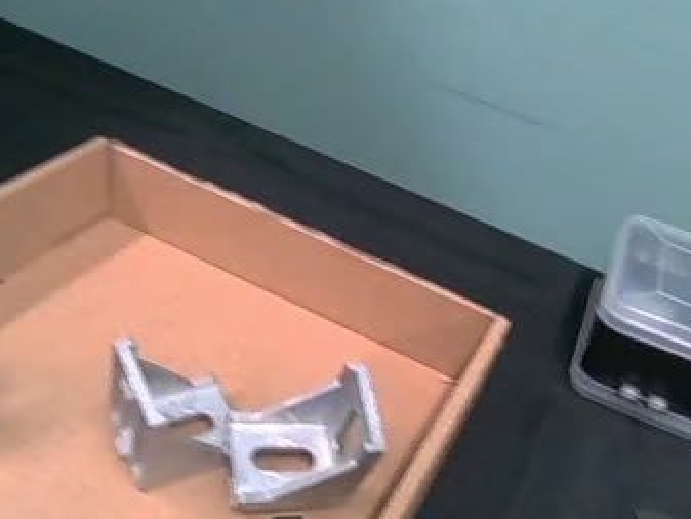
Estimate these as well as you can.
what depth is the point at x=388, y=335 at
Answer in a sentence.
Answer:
The point at x=388, y=335 has a depth from the camera of 0.352 m.
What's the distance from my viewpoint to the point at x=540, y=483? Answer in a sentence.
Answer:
Looking through the camera, the point at x=540, y=483 is about 0.310 m away.
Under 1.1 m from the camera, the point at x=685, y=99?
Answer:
Yep.
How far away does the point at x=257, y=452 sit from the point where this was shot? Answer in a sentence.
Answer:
The point at x=257, y=452 has a depth from the camera of 0.285 m.
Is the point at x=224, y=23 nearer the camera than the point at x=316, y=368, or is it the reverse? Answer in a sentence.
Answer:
In the depth comparison of the point at x=224, y=23 and the point at x=316, y=368, the closer one is the point at x=316, y=368.
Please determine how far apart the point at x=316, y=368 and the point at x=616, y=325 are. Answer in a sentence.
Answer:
The estimated distance from the point at x=616, y=325 to the point at x=316, y=368 is 0.126 m.
